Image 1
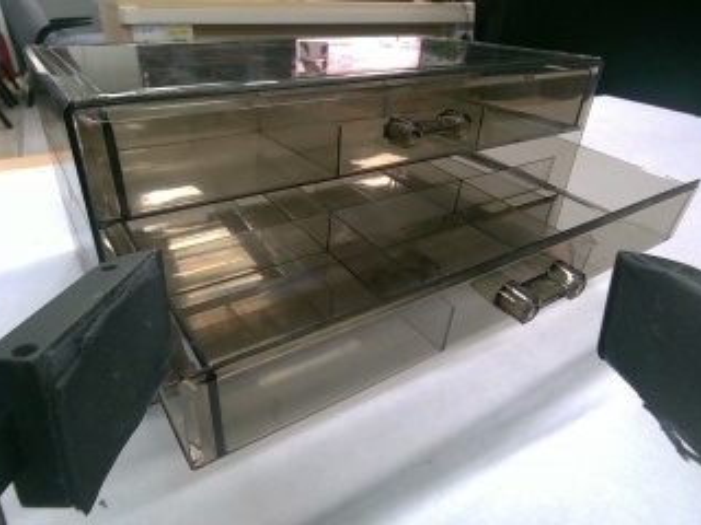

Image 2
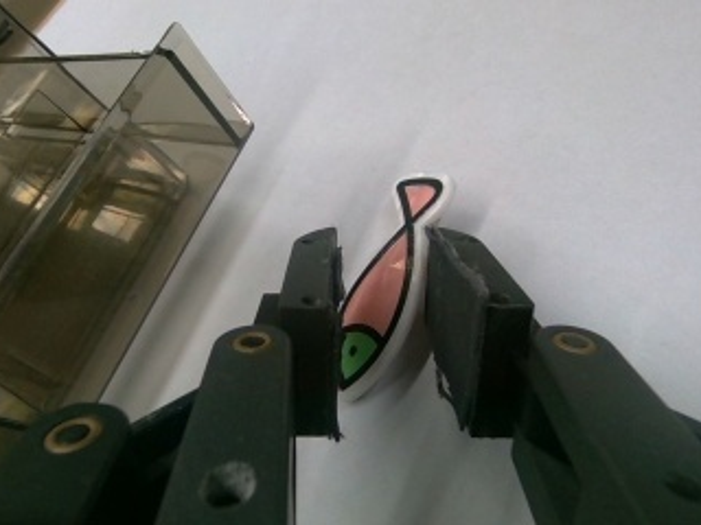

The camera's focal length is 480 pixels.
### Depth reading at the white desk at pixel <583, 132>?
11.8cm.

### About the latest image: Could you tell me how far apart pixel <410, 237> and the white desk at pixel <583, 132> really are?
5.4cm.

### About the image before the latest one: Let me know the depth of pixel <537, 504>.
14.4cm.

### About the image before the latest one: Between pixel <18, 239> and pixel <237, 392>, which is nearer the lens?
Pixel <237, 392>.

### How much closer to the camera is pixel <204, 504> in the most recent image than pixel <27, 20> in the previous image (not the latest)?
293.4cm.

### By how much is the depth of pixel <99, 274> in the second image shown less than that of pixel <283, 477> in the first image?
5.9cm.

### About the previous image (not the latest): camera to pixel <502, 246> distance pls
24.0cm.

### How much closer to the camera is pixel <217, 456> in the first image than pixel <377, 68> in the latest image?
5.1cm.

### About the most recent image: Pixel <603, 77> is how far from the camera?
12.3cm.

